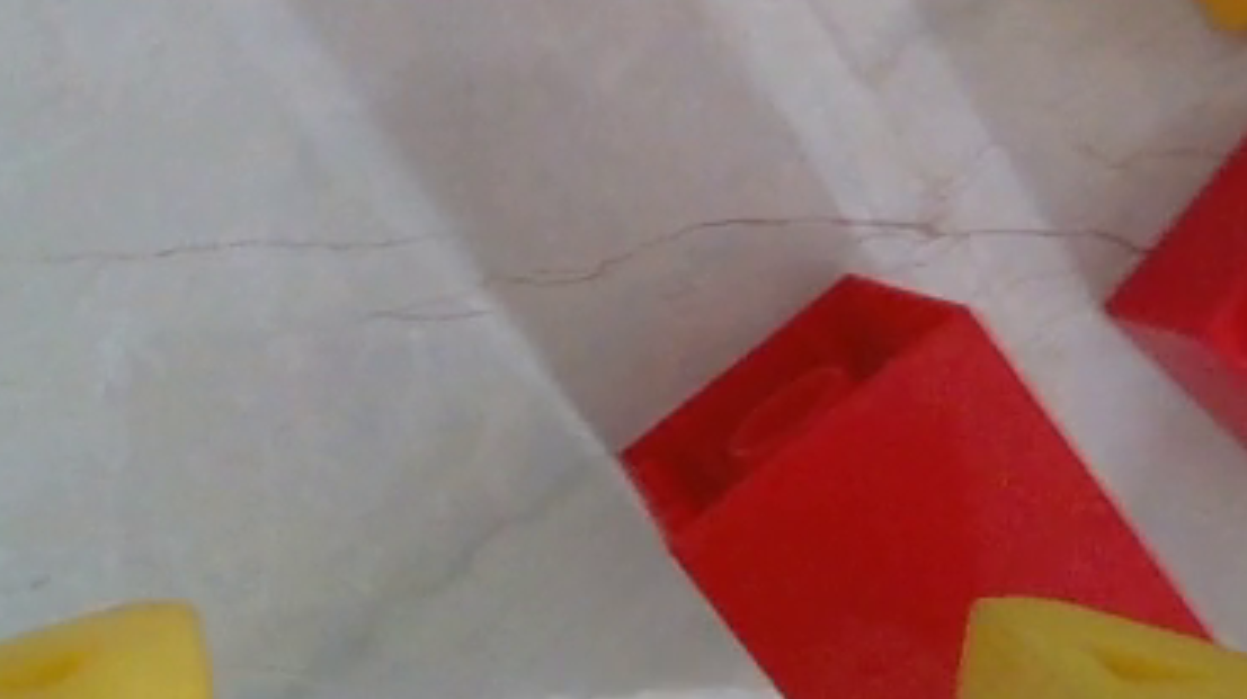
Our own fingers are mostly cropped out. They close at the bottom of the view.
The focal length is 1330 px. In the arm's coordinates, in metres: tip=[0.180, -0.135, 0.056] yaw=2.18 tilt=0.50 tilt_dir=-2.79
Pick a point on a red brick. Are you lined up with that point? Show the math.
Red brick: pixel (897, 521)
Where the gripper would land: (523, 526)
Offset right in the image ≈ 0.028 m
Offset up in the image ≈ 0.006 m
Image right, in the arm's axes = (cos(yaw), sin(yaw)) = (cos(2.18), sin(2.18)) = (-0.572, 0.820)
Image up, in the arm's axes = (-sin(yaw), cos(yaw)) = (-0.820, -0.572)
Move = offset right × image right + offset up × image up = 0.028 × (-0.572, 0.820) + 0.006 × (-0.820, -0.572) = (-0.021, 0.020) m
Goal = tip + move = (0.180, -0.135) + (-0.021, 0.020) = (0.159, -0.115) m
Distance to move = √((-0.021)² + 0.020²) = 0.029 m
Lined up (within 0.02 m)? 0.029 ≥ 0.02, so no
